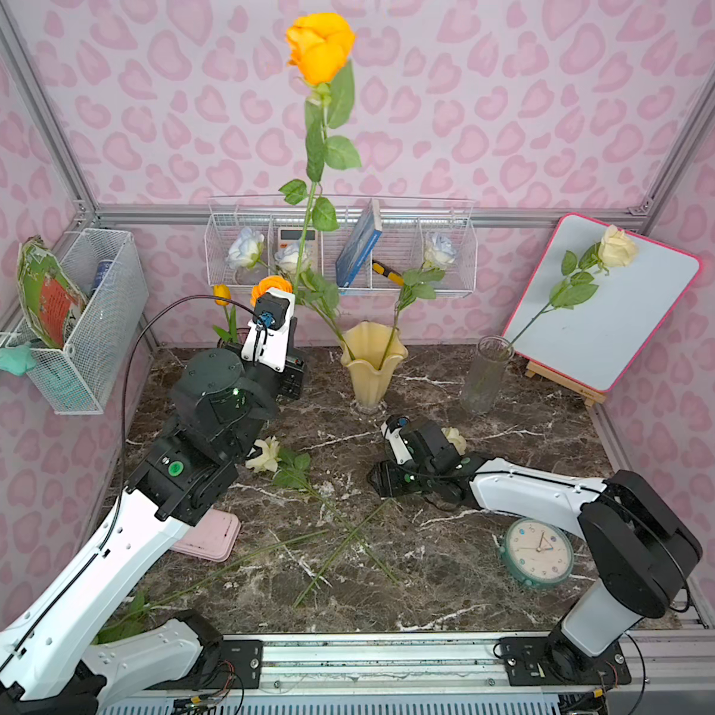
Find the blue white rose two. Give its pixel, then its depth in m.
(440, 251), 0.838 m
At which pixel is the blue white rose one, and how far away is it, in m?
(245, 251), 0.806 m
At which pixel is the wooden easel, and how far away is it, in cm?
(563, 384), 110.4 cm
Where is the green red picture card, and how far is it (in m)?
(52, 301), 0.770 m
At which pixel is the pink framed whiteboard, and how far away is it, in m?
(611, 342), 0.967 m
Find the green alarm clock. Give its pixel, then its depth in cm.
(535, 561), 82.8 cm
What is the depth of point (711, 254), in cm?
83.8
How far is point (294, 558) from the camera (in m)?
0.86
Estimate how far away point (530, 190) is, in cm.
95.2
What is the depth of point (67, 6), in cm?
71.4
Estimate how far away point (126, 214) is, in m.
0.96
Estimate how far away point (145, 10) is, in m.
0.72
